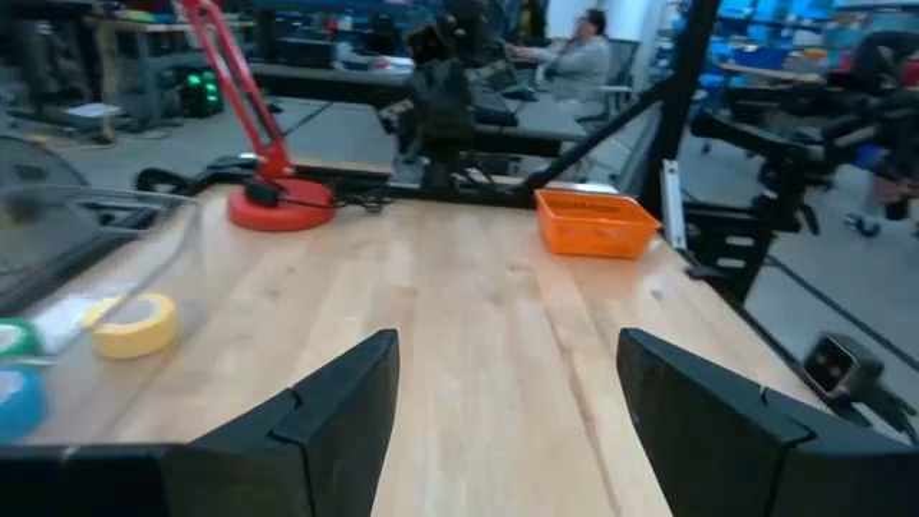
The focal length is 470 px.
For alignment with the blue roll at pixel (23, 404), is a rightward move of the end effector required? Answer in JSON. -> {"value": false}
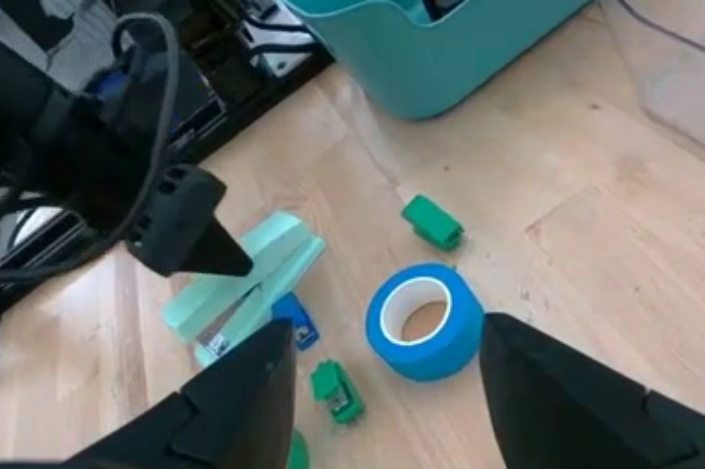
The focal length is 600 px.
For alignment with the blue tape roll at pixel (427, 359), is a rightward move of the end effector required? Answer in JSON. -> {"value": true}
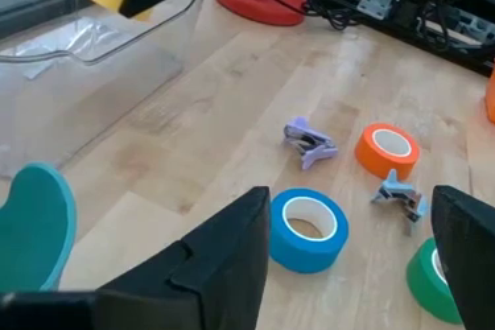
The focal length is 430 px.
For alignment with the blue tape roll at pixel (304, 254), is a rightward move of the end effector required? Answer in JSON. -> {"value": false}
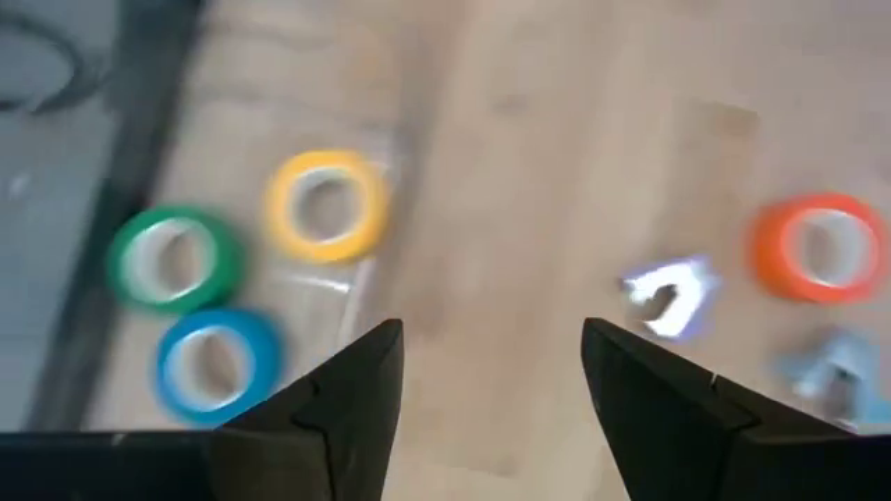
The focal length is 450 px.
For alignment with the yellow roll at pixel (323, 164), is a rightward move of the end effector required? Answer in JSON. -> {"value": false}
